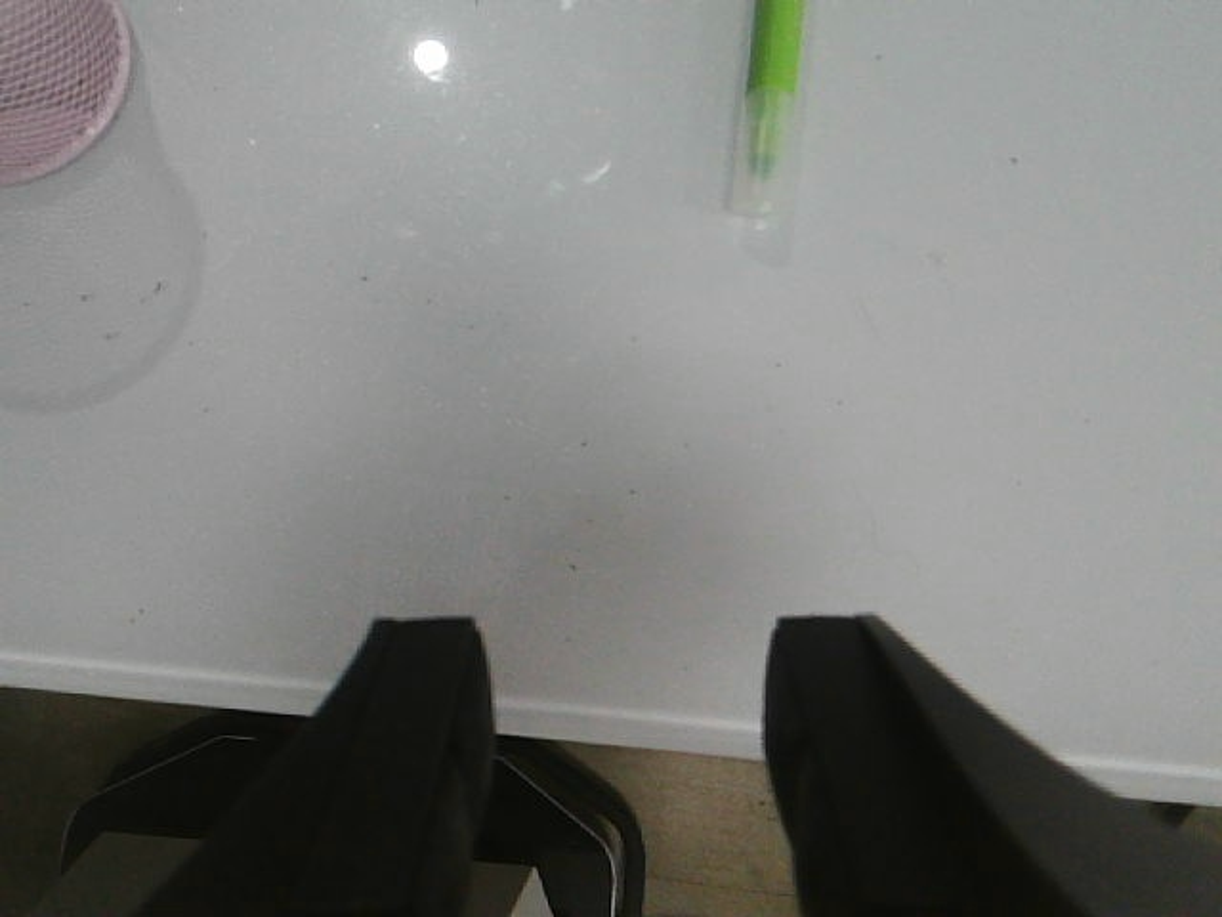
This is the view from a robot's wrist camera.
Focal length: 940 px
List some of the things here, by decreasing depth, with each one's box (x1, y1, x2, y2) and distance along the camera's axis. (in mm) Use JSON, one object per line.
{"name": "green pen", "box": [731, 0, 804, 216], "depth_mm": 302}
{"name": "pink mesh cup", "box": [0, 0, 130, 185], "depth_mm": 284}
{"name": "black chair", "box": [766, 617, 1222, 917], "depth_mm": 83}

